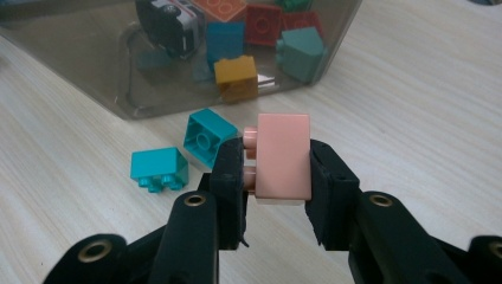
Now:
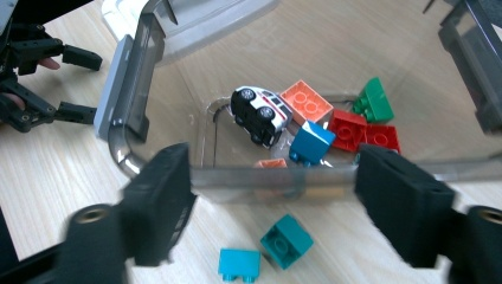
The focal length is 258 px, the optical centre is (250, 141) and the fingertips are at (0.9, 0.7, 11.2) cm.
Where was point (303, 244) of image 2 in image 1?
[224, 129]
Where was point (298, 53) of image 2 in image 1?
out of view
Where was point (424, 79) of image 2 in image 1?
out of view
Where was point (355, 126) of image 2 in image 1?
[271, 14]
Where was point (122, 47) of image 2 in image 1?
out of view
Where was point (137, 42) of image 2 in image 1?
out of view
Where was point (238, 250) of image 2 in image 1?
[152, 150]
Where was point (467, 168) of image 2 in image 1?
out of view
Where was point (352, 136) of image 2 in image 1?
[270, 27]
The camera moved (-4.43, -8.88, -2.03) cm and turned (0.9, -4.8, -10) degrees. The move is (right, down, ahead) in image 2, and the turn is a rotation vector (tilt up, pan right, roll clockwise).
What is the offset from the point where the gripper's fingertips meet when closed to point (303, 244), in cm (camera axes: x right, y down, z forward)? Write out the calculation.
Same point in image 1: (224, 129)
Lens distortion: small
Without the rotation = (224, 129) rotated by (-0.9, 4.8, 10) degrees = (248, 131)
Parallax in y = 131 - 244 = -113 px
Pixels from centre = 131 - 141 = -10 px
Depth = (focal length * move down - pixels from centre * move ahead) / parallax = (258 * (-8.88) - (-10) * (-2.03)) / (-113) = (-2291.04 - 20.3) / (-113) = -2311.34 / (-113) = 20.5 cm
Right of the camera = (x - centre x) * depth / focal length = (303 - 250) * 20.5 / 258 = 4.2 cm
Down from the camera = (y - centre y) * depth / focal length = (244 - 141) * 20.5 / 258 = 8.2 cm
From the fingertips = (right, down, depth) - fingertips = (4.2, 8.2, 20.5) - (0.9, 0.7, 11.2) = (3.3, 7.5, 9.3) cm
If I closed now, would that point be between the fingertips? no
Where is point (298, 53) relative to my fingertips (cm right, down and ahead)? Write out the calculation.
Same point in image 1: out of view, so can't triangulate
Depth by eye ~ 29.3 cm
Right of the camera = (x - centre x) * depth / focal length = (298 - 250) * 29.3 / 258 = 5.5 cm
Down from the camera = (y - centre y) * depth / focal length = (53 - 141) * 29.3 / 258 = -10.0 cm
From the fingertips = (right, down, depth) - fingertips = (5.5, -10.0, 29.3) - (0.9, 0.7, 11.2) = (4.6, -10.7, 18.1) cm
If I closed now, would that point be between the fingertips? no
